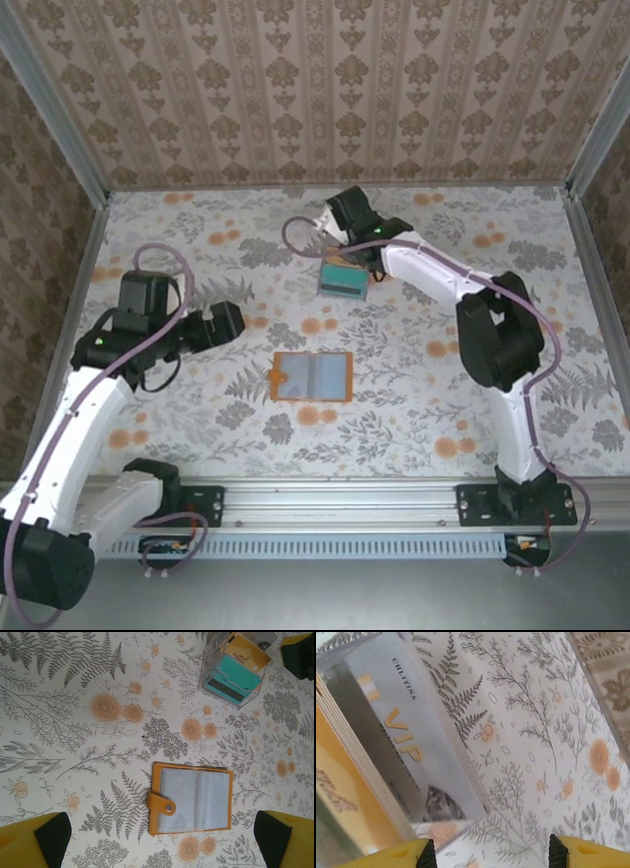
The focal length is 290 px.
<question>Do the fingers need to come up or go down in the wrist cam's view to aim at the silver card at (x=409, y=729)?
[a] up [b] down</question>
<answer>a</answer>
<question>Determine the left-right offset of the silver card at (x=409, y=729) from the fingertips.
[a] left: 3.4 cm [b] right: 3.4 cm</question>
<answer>a</answer>
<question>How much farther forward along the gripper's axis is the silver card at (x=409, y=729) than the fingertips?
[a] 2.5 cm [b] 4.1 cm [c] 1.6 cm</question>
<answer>b</answer>
